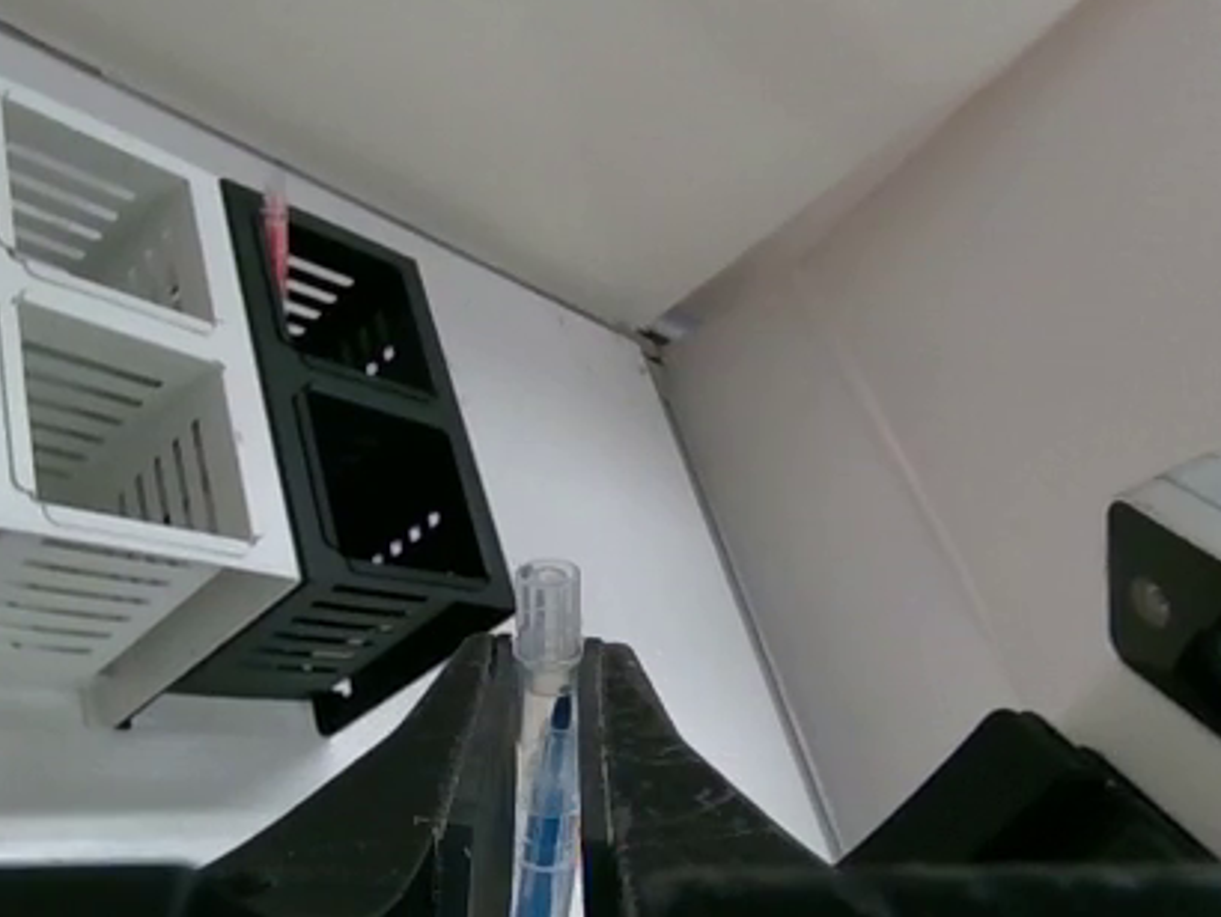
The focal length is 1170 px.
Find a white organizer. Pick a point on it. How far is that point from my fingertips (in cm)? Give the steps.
Where the fingertips would meet: pixel (554, 662), depth ~ 14.9 cm
White organizer: pixel (52, 516), depth ~ 32.9 cm
Ahead = object depth - fingertip depth = 32.9 - 14.9 = 18.0 cm
Right of the fingertips ~ -15.0 cm
Down from the fingertips ~ -2.1 cm
Total distance = sqrt(ahead**2 + right**2 + down**2) = sqrt(18.0**2 + (-15.0)**2 + (-2.1)**2) = 23.5 cm
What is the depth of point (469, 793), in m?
0.092
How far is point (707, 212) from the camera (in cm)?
93.8
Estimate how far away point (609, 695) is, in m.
0.118
